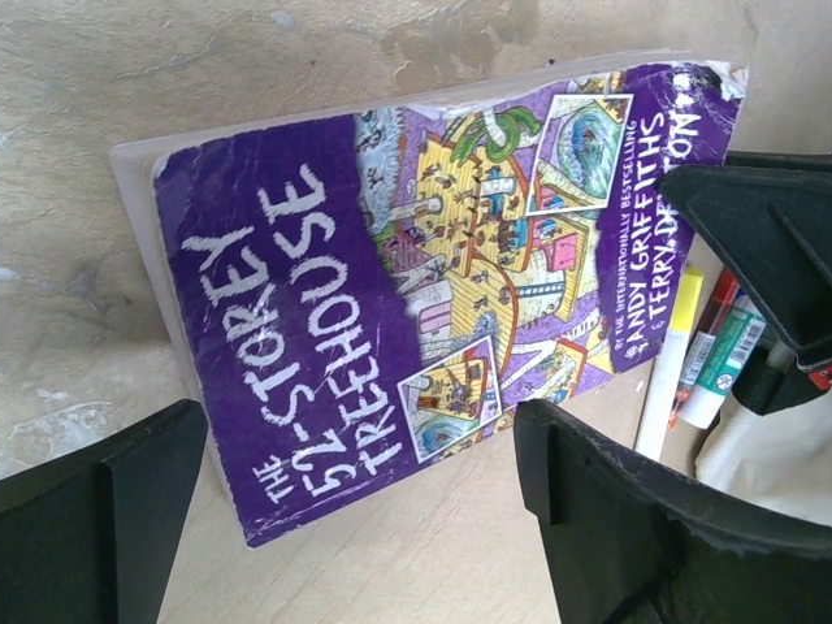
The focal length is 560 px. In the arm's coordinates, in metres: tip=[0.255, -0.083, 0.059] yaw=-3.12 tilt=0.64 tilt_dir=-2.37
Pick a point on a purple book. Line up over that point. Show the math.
Purple book: at (416, 254)
Where the gripper would land: (329, 370)
Gap right in the image ~ 0.028 m
Gap up in the image ~ 0.032 m
Image right, in the arm's axes = (cos(yaw), sin(yaw)) = (cos(-3.12), sin(-3.12)) = (-1.000, -0.022)
Image up, in the arm's axes = (-sin(yaw), cos(yaw)) = (0.022, -1.000)
Move = gap right * image right + gap up * image up = 0.028 * (-1.000, -0.022) + 0.032 * (0.022, -1.000) = (-0.027, -0.033) m
Target = tip + move = (0.255, -0.083) + (-0.027, -0.033) = (0.228, -0.116) m
Length of the move = sqrt((-0.027)**2 + (-0.033)**2) = 0.043 m
Already lined up (within 0.02 m)? 0.043 >= 0.02, so no
